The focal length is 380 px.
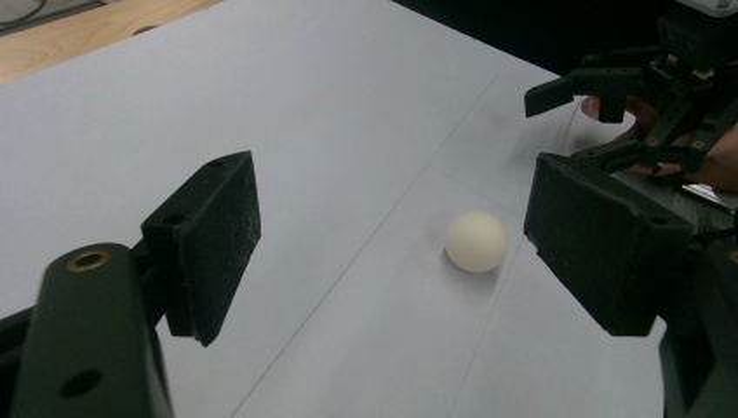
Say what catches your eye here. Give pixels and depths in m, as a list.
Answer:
- ball (476,241): 0.232 m

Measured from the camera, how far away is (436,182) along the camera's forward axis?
30.5 centimetres

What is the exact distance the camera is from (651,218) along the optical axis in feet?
0.24

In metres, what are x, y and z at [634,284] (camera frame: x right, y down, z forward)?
(0.054, 0.015, 0.076)

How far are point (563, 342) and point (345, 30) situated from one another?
0.38m

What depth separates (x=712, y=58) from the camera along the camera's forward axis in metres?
0.24

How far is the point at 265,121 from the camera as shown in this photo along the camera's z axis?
0.31m

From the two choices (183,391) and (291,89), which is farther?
(291,89)

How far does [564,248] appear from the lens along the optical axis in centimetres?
9.5

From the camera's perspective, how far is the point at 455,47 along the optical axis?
45.7 cm

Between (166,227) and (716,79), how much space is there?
338mm

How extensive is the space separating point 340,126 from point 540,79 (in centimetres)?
26.8

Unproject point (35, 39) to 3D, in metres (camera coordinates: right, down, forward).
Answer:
(-0.324, -0.165, 0.365)

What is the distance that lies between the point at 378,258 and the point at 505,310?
0.290ft

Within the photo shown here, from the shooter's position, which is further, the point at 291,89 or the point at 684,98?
the point at 291,89

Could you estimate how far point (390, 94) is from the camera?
0.37 m

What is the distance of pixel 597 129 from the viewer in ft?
1.30

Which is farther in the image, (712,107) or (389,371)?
(712,107)
